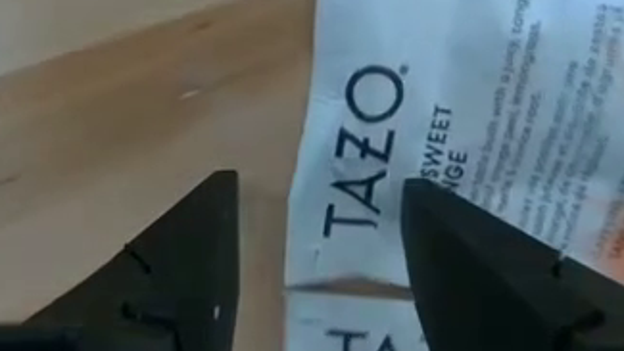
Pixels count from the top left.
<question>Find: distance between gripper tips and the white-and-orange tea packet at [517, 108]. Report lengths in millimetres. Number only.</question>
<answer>36</answer>
